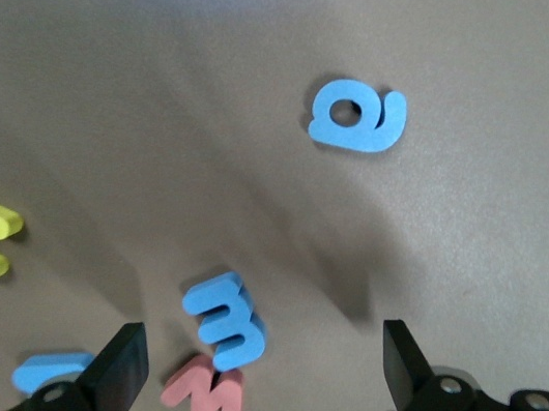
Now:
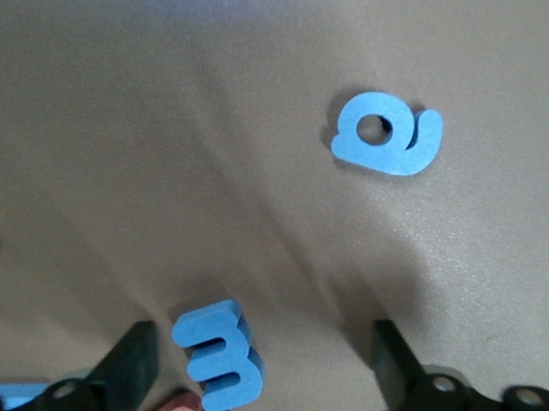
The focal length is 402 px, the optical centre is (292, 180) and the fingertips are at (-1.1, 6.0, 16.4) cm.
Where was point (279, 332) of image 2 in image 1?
[276, 298]
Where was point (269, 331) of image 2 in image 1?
[268, 297]
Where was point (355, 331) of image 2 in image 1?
[344, 296]
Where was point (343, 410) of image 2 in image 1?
[340, 365]
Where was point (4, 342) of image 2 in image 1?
[42, 319]
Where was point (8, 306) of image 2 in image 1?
[42, 289]
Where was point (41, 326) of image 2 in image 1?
[72, 304]
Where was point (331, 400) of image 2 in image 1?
[328, 356]
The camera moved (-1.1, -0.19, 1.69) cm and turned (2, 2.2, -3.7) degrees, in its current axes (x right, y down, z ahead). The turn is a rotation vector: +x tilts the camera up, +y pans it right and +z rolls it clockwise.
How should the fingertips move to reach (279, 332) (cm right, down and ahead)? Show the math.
Same point in image 1: (276, 298)
Lens distortion: small
With the camera's turn undone = (276, 298) rotated by (-2, -2.2, 3.7) degrees = (252, 312)
Shift in x = 252 − 279 = -27 px
Pixels from centre = 252 − 292 = -40 px
Depth = (focal length × move right − pixels from centre × move ahead) ÷ shift = (402 × (-1.1) − (-40) × 1.69) ÷ (-27) = (-442.2 − (-67.6)) ÷ (-27) = -374.6 ÷ (-27) = 13.9 cm
Right of the camera = (x − centre x) × depth ÷ focal length = (279 − 292) × 13.9 ÷ 402 = -0.4 cm
Down from the camera = (y − centre y) × depth ÷ focal length = (332 − 180) × 13.9 ÷ 402 = 5.3 cm
Offset = (right, down, depth) − fingertips = (-0.4, 5.3, 13.9) − (-1.1, 6.0, 16.4) = (0.7, -0.7, -2.5) cm
Is that point where the fingertips would close? yes
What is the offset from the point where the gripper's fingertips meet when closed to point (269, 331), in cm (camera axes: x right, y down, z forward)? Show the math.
Same point in image 1: (268, 297)
Lens distortion: small
With the camera's turn undone = (268, 297) rotated by (-2, -2.2, 3.7) degrees = (244, 310)
Shift in x = 244 − 269 = -25 px
Pixels from centre = 244 − 292 = -48 px
Depth = (focal length × move right − pixels from centre × move ahead) ÷ shift = (402 × (-1.1) − (-48) × 1.69) ÷ (-25) = (-442.2 − (-81.12)) ÷ (-25) = -361.08 ÷ (-25) = 14.4 cm
Right of the camera = (x − centre x) × depth ÷ focal length = (269 − 292) × 14.4 ÷ 402 = -0.8 cm
Down from the camera = (y − centre y) × depth ÷ focal length = (331 − 180) × 14.4 ÷ 402 = 5.4 cm
Offset = (right, down, depth) − fingertips = (-0.8, 5.4, 14.4) − (-1.1, 6.0, 16.4) = (0.3, -0.6, -2.0) cm
Is that point where the fingertips would close? yes
